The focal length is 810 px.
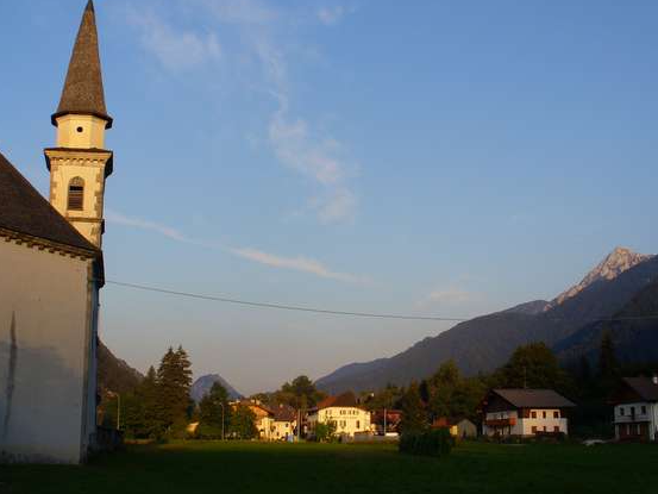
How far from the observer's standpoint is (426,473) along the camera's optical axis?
28.4 m

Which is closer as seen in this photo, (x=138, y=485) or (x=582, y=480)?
(x=138, y=485)

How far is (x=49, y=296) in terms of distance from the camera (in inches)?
1175

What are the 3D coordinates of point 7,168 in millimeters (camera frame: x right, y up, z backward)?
(-12878, 3147, -31873)

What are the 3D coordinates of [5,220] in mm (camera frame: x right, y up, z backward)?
(-11531, 932, -28354)

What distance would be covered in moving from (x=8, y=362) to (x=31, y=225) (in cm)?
512

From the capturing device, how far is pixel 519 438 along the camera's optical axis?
79.9 metres

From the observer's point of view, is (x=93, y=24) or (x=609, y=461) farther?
(x=93, y=24)

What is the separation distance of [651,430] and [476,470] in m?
57.3

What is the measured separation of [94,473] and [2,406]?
16.7 ft

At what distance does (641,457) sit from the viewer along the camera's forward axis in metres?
39.7

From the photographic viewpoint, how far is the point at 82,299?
3101 centimetres

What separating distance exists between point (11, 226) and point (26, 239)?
2.76ft

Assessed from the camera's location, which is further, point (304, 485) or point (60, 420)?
point (60, 420)

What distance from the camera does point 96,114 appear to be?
133 ft

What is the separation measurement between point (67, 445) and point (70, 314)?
485 cm

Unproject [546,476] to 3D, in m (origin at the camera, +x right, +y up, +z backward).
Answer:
(7.12, -7.51, -26.74)

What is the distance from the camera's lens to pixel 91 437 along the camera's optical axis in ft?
117

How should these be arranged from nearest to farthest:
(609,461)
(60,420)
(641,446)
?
(60,420) < (609,461) < (641,446)

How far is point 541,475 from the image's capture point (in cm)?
2732

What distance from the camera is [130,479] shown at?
75.7 ft

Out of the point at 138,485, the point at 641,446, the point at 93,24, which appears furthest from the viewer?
the point at 641,446

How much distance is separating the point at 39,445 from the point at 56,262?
265 inches
